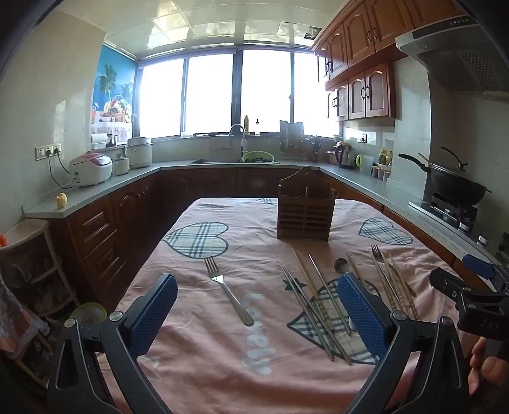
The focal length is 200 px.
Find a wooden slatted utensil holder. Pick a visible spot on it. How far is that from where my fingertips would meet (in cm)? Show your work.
Where the fingertips would meet: pixel (257, 268), depth ≈ 13.1 cm
Wooden slatted utensil holder: pixel (306, 199), depth ≈ 47.1 cm
Ahead = object depth − fingertip depth = 47.1 − 13.1 = 34.0 cm
Right of the fingertips ≈ 12.1 cm
Down from the fingertips ≈ -8.1 cm
Straight-line distance = √(ahead² + right² + down²) = √(34.0² + 12.1² + (-8.1)²) = 37.0 cm
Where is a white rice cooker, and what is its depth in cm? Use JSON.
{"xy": [138, 150], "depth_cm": 150.0}
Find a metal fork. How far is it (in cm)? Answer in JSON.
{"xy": [212, 269], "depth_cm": 37.8}
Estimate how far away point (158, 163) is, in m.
1.83
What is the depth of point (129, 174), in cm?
124.0
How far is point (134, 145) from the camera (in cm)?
146.9
